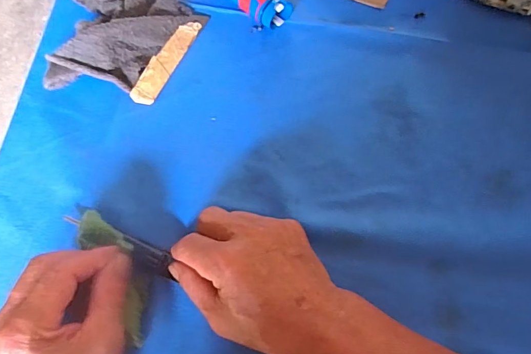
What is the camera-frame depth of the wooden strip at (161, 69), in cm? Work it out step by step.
Edges: (190, 22), (137, 103)
Actual size across the view ≈ 9.5 cm
Apparent size = √((190 − 137)² + (103 − 22)²) = 97 px
Focal length ≈ 400 px
Distance = focal length × actual size / apparent size = 400 × 9.5 / 97 = 39.2 cm
